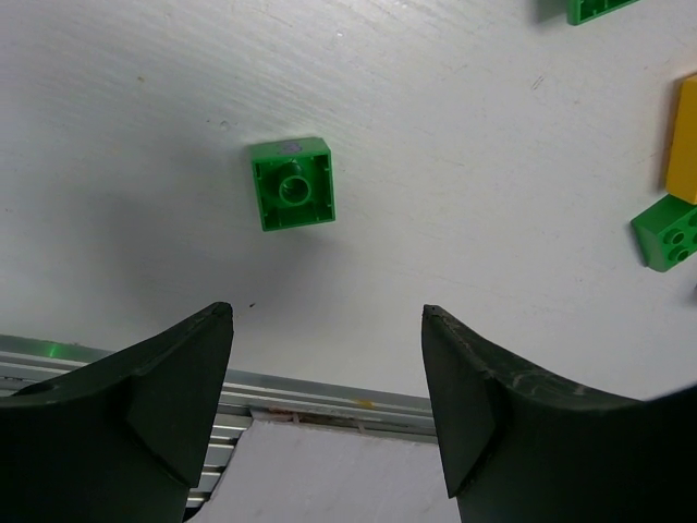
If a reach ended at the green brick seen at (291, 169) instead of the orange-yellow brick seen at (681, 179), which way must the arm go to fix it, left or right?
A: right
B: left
A: right
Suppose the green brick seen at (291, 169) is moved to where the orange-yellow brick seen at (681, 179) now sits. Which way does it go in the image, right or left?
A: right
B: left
A: right
